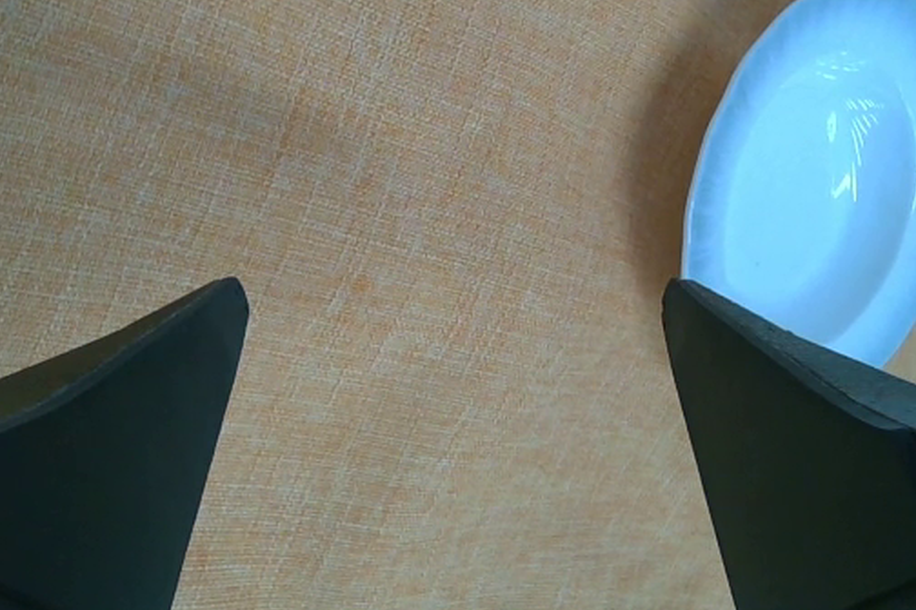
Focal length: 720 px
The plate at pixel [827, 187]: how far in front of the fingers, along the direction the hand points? around 15.4 cm
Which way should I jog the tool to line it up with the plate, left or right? right
